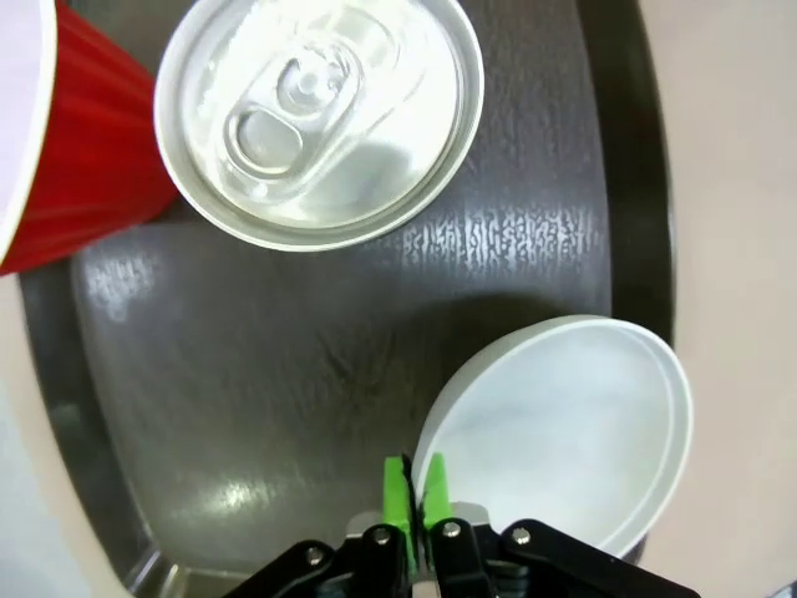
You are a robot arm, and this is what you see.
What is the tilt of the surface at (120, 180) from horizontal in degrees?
83 degrees
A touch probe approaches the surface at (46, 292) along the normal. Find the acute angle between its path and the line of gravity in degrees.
62 degrees
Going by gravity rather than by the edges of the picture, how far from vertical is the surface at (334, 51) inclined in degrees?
85 degrees
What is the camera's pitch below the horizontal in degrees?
80 degrees
